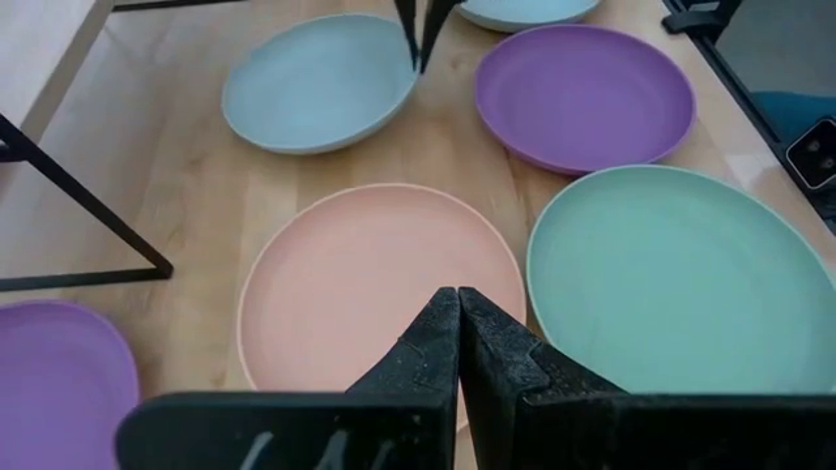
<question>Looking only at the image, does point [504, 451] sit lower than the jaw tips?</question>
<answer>yes</answer>
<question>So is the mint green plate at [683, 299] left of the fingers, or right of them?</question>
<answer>right</answer>
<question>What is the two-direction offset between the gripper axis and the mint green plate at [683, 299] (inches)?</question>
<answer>7.0 inches to the right and 3.5 inches down</answer>
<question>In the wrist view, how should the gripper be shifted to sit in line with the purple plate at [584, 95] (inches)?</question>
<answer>5.8 inches to the right and 1.9 inches up</answer>
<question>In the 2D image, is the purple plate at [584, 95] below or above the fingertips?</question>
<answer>above</answer>
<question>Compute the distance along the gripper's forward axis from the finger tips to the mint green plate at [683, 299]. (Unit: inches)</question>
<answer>6.8 inches</answer>
